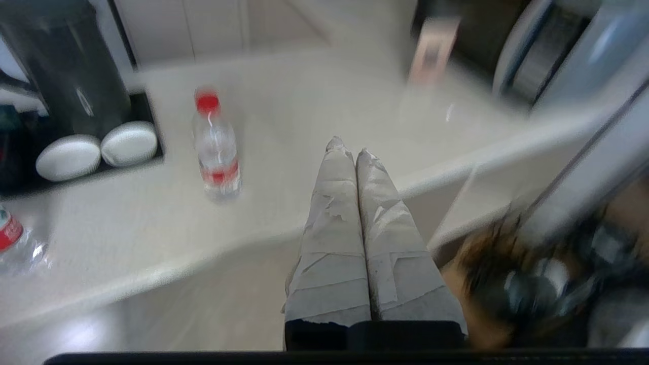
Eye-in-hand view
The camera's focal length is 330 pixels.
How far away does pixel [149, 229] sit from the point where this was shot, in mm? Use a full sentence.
Pixel [149, 229] appears at a camera distance of 531 mm.
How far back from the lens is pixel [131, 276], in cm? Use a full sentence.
The range from the camera to pixel [131, 276] is 48.0 cm.
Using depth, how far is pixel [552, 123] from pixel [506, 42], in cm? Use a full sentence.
Going straight from pixel [552, 123] to pixel [506, 42] covers 25.0 cm.
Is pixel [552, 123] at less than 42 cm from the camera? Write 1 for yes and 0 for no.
0
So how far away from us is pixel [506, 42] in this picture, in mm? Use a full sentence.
Pixel [506, 42] appears at a camera distance of 851 mm.
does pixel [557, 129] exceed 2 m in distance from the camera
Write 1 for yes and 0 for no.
0
